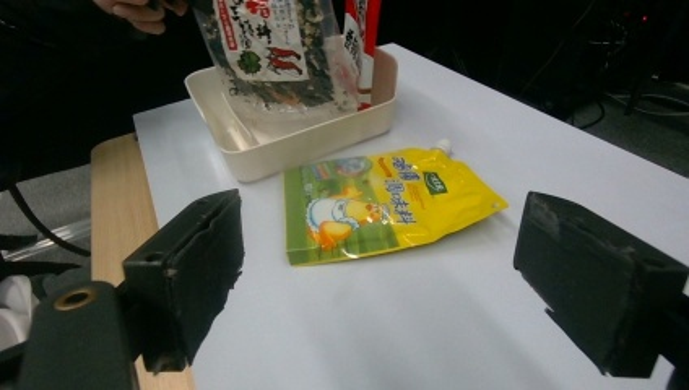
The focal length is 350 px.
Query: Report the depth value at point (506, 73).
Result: 149.4 cm
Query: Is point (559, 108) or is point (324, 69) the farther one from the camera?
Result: point (559, 108)
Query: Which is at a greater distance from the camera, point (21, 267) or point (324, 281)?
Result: point (21, 267)
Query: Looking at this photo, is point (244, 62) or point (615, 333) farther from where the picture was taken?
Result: point (244, 62)
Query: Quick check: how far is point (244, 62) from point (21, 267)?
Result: 37.1 cm
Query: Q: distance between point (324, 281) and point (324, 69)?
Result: 22.0 cm
